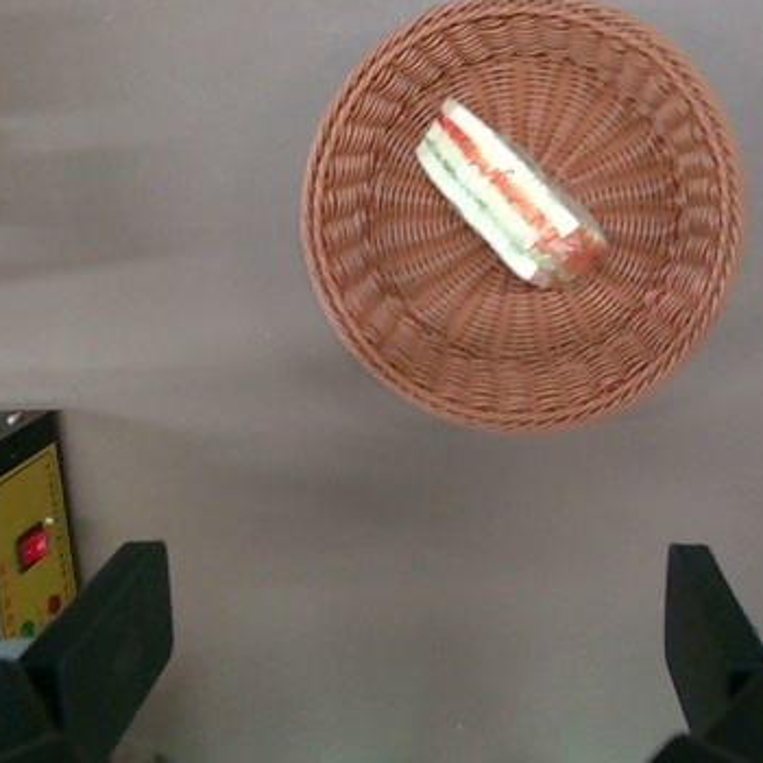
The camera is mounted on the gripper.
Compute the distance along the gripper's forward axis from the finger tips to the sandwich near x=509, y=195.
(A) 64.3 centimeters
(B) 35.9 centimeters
(B)
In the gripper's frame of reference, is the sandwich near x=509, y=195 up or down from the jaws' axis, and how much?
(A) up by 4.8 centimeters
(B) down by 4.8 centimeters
(A)
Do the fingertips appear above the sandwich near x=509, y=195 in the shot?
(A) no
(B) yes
(A)
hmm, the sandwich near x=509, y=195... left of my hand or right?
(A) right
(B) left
(A)
